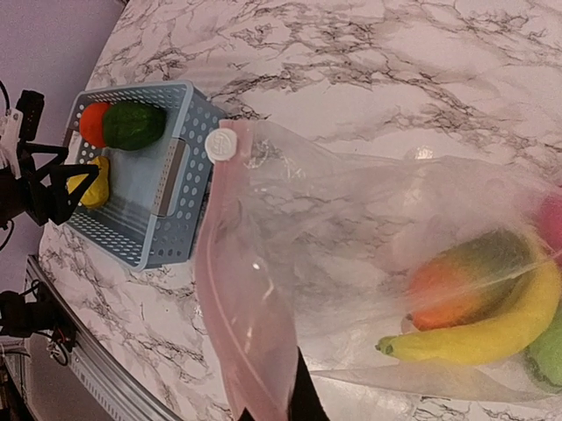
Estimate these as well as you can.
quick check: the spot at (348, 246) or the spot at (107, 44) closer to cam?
spot at (348, 246)
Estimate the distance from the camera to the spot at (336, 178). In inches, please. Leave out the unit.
11.7
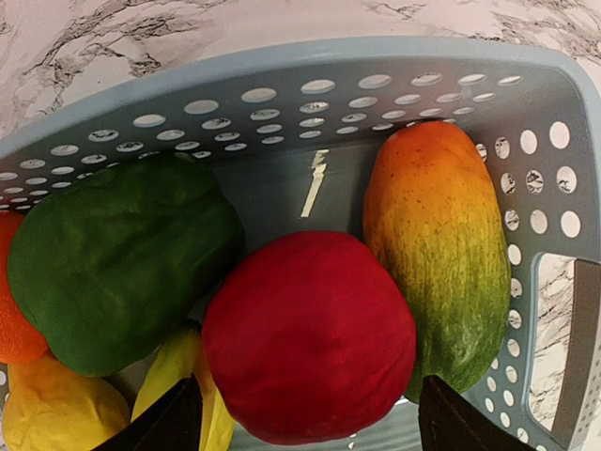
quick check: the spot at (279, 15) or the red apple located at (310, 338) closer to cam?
red apple located at (310, 338)
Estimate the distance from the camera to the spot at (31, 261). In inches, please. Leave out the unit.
3.1
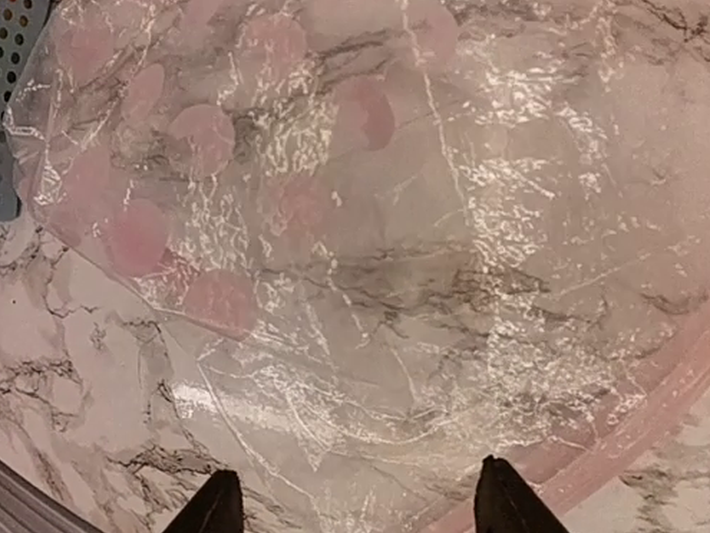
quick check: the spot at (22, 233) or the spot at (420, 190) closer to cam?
spot at (420, 190)
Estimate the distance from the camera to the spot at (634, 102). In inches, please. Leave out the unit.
6.8
